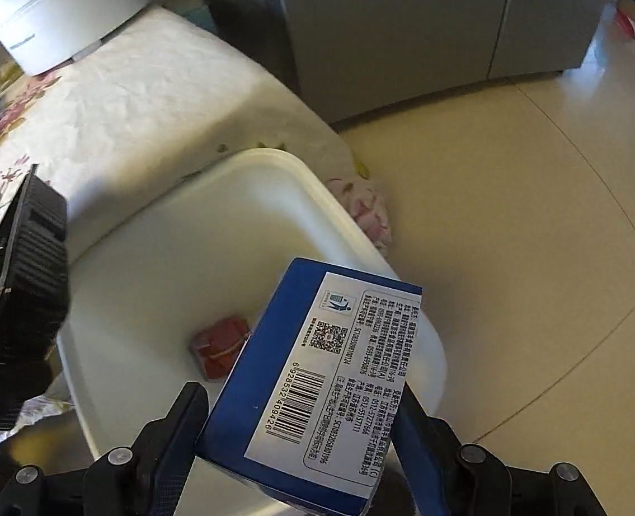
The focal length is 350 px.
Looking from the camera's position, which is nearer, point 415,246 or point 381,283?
point 381,283

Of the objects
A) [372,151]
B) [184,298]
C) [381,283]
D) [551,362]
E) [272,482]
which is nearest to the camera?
[272,482]

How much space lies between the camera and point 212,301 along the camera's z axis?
36.6 cm

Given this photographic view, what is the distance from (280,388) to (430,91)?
62.3 cm

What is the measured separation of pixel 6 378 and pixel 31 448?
60.9 cm

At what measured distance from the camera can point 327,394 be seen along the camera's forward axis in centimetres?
9.9

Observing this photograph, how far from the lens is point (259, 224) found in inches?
11.89

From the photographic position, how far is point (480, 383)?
39.7cm

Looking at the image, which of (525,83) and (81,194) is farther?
(525,83)

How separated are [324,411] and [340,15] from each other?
455 mm

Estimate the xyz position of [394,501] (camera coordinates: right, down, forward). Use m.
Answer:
(0.093, 0.271, 0.313)

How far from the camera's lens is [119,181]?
7.47 inches

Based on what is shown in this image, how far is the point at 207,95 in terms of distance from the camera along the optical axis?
211 millimetres

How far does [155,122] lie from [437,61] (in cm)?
49.6

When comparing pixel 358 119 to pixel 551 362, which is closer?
pixel 551 362

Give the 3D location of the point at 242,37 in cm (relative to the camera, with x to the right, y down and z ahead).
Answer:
(-12.7, -40.5, 52.4)

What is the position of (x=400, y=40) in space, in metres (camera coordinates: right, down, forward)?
(0.129, -0.332, 0.437)

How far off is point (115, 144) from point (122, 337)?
0.176 metres

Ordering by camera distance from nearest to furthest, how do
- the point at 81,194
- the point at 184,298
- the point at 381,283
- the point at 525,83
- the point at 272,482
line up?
the point at 272,482
the point at 381,283
the point at 81,194
the point at 184,298
the point at 525,83

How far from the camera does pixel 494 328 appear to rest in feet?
1.395

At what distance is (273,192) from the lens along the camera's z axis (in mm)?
268

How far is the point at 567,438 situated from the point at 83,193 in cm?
61.2

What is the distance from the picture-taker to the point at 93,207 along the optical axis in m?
0.186
